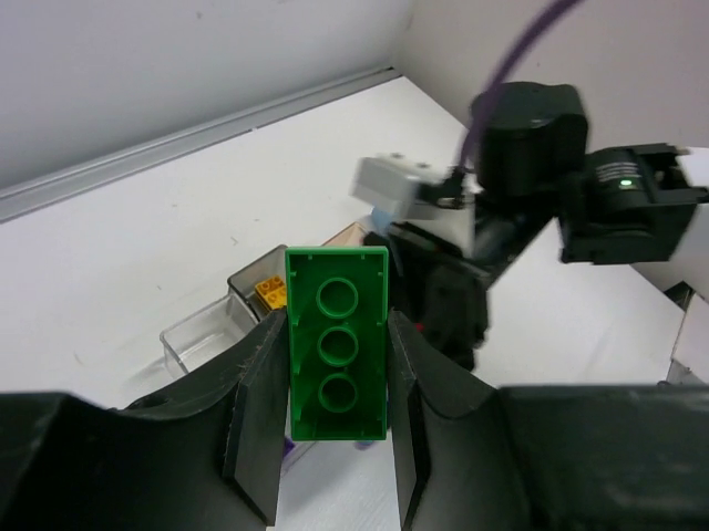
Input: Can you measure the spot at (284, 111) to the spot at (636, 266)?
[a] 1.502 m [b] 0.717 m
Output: [b] 0.717 m
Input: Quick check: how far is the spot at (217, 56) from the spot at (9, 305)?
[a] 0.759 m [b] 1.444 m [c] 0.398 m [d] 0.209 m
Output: [c] 0.398 m
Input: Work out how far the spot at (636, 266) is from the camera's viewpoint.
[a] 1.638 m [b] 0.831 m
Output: [b] 0.831 m
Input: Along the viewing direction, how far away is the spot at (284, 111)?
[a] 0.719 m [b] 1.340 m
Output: [a] 0.719 m
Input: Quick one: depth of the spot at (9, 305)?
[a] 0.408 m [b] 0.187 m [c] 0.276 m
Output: [a] 0.408 m
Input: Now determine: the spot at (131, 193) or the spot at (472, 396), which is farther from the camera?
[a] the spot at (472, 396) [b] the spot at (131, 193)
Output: [b] the spot at (131, 193)
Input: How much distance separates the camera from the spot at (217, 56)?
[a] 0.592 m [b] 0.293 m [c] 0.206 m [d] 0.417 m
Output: [a] 0.592 m
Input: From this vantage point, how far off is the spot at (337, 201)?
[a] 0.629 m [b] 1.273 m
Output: [a] 0.629 m
